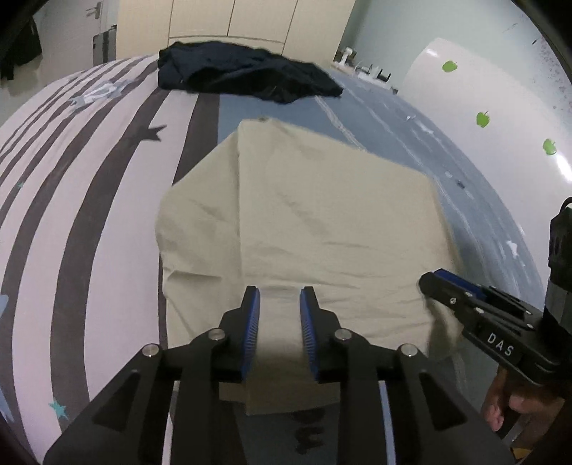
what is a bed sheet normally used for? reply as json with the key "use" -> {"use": "covering a mattress"}
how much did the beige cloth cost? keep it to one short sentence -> i can't tell its price from a photo.
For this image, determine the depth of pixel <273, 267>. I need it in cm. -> Roughly 13.5 cm.
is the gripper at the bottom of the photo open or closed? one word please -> open
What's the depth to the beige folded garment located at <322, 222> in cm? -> Roughly 16.5 cm.
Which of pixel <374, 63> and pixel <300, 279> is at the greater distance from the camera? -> Pixel <374, 63>.
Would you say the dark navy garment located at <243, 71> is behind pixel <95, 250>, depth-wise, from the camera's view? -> Yes.
